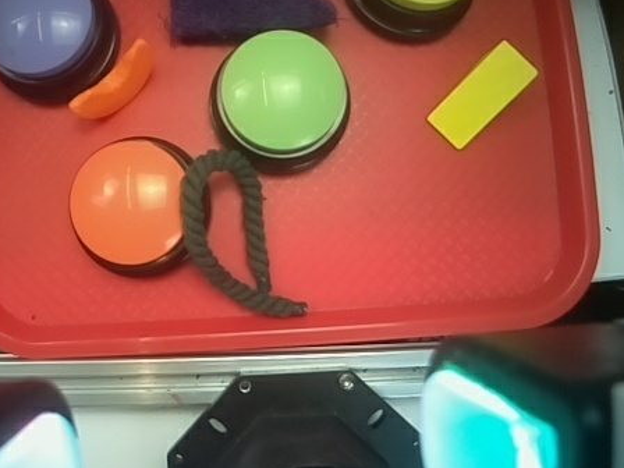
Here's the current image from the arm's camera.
Question: From the camera, how far is the spot at (482, 307)?
Answer: 29.9 centimeters

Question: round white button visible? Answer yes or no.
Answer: No

Question: depth from camera for the spot at (169, 109)
Answer: 28.5 centimeters

Question: Point to a green button. (Use missing if it's out of view.)
Answer: (282, 94)

Question: Give the pixel coordinates of the red tray. (Use missing if it's out of view.)
Answer: (447, 266)

